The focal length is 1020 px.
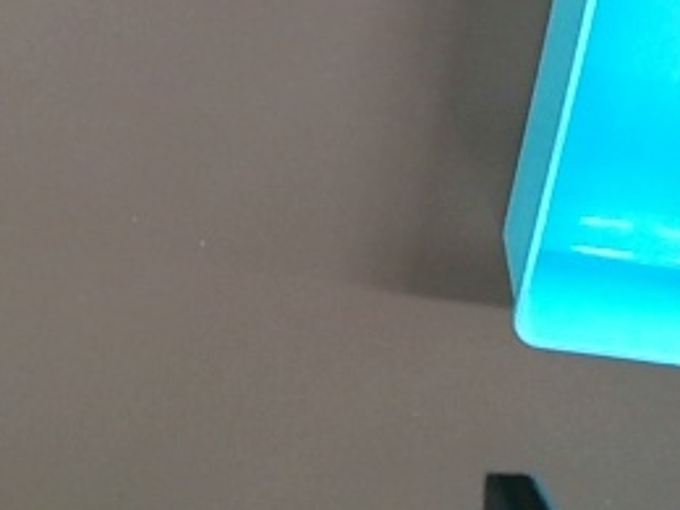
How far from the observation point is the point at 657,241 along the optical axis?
60.8 cm

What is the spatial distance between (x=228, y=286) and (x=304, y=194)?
75 mm

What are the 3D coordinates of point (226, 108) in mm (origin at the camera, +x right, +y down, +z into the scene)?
(-65, -84, 570)

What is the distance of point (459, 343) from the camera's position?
0.634 metres

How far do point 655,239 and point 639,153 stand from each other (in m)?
0.055

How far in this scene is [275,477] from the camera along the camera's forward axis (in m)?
0.674

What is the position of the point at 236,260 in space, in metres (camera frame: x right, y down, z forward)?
(-0.063, 0.002, 0.610)

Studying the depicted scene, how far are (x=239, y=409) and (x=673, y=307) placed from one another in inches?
10.49

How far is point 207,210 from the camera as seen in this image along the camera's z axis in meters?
0.596

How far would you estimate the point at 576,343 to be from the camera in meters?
0.513

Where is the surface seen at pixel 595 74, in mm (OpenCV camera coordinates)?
(141, -101, 565)

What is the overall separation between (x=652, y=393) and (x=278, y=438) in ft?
0.763

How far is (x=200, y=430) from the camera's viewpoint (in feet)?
2.160

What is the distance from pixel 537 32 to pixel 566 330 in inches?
6.39

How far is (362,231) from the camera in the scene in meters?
0.603

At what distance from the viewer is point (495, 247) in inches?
23.95

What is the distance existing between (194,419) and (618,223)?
0.287 m

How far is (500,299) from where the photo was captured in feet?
2.041
